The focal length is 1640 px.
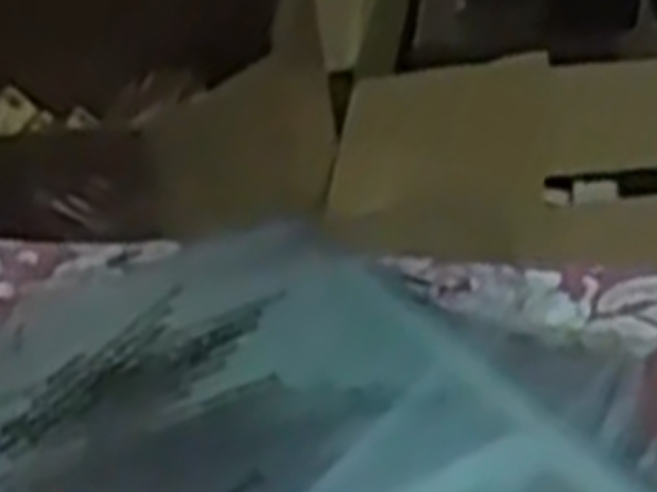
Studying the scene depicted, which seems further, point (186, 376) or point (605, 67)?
point (605, 67)

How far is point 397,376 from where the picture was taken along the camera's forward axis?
0.569 metres

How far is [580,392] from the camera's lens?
55.3cm

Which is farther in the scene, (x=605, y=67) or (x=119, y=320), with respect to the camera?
(x=605, y=67)

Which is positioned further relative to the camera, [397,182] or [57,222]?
[397,182]

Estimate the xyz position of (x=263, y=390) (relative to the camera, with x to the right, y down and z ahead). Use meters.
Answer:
(-0.023, 0.052, 0.583)

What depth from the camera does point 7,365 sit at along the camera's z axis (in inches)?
24.86

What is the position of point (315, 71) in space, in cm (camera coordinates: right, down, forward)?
(-1.1, -15.6, 148.2)

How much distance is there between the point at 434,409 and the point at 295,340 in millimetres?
73

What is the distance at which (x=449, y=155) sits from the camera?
1490 millimetres

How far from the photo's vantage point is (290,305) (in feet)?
2.033

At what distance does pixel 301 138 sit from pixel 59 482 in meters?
0.873

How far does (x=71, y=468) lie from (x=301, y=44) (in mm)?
905

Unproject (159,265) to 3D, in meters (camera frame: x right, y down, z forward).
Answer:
(-0.067, 0.008, 0.660)

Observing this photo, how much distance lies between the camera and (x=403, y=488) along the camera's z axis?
0.523 meters

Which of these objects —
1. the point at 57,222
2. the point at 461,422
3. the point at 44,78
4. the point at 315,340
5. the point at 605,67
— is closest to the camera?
the point at 461,422

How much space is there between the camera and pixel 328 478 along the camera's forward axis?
53.5 cm

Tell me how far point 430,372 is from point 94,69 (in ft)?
3.866

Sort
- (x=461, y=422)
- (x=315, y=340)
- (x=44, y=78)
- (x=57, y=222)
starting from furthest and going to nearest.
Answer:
(x=44, y=78)
(x=57, y=222)
(x=315, y=340)
(x=461, y=422)

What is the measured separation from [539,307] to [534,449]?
0.087m

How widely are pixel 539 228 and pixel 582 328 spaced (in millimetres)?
868

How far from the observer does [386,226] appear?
1.455 metres

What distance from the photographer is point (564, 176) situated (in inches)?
55.90
